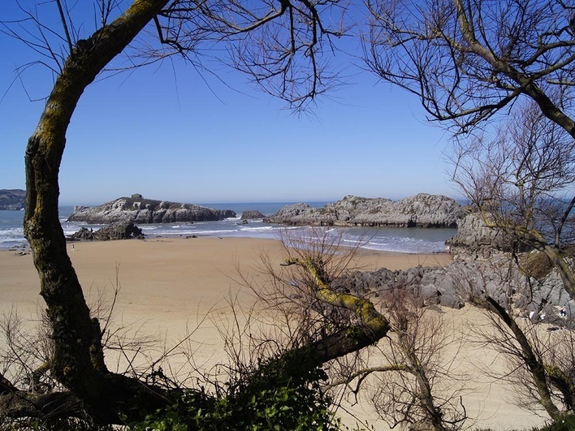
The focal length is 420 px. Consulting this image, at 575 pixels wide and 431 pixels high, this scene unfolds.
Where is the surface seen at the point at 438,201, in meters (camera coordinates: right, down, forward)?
(21.01, -1.91, 58.06)

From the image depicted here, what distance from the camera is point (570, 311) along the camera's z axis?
12.6m

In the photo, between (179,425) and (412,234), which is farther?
(412,234)

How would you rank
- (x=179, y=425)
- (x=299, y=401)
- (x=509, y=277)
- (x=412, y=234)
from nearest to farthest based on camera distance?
(x=179, y=425) < (x=299, y=401) < (x=509, y=277) < (x=412, y=234)

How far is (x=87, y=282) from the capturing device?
21.6 m

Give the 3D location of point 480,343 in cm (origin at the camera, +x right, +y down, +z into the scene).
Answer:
(492, 327, 1058)

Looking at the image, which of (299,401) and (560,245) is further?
(560,245)

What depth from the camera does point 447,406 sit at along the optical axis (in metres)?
8.52

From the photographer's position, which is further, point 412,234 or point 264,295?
point 412,234

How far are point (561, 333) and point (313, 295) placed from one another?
1181cm

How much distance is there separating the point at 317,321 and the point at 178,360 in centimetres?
808

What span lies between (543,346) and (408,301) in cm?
298

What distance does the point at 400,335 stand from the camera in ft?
22.2

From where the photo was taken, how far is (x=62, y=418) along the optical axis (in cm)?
283

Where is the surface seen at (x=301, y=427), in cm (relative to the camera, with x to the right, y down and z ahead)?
(10, 149, 295)

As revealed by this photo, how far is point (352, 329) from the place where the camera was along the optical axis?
3.21m

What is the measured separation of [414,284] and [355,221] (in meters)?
47.6

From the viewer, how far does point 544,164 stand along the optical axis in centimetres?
738

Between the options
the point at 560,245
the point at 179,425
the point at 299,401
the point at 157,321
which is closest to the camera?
the point at 179,425

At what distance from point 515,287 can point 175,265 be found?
1910 centimetres

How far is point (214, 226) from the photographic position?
210 ft

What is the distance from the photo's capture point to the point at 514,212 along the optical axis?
7.46 meters

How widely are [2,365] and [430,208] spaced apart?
54.9 meters
